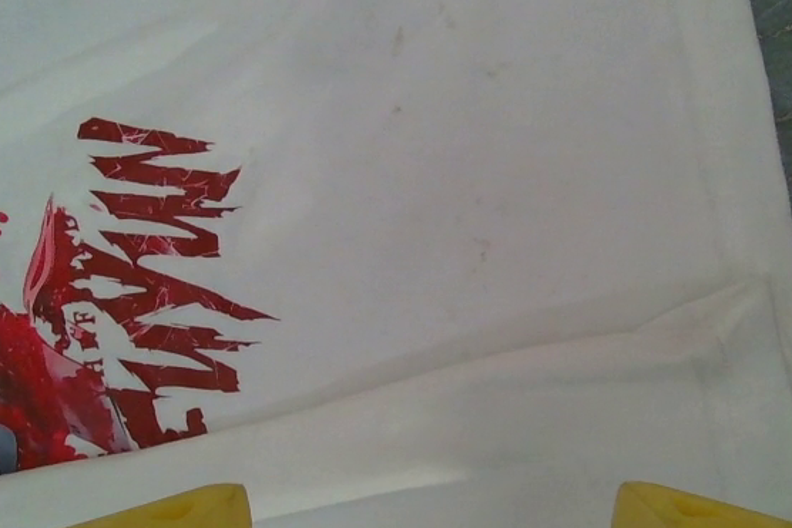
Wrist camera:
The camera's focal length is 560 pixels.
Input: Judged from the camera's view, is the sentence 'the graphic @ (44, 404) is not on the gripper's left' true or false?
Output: false
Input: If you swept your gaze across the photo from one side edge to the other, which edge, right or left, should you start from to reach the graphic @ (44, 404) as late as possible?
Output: right
